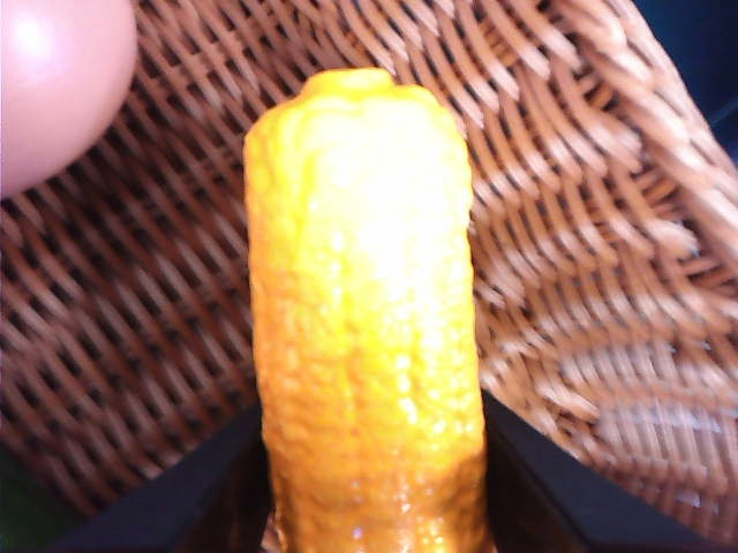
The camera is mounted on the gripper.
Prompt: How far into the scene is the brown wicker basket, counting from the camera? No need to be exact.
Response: around 12 cm

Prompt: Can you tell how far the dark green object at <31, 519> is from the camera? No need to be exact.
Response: around 13 cm

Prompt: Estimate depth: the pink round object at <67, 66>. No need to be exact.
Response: around 10 cm

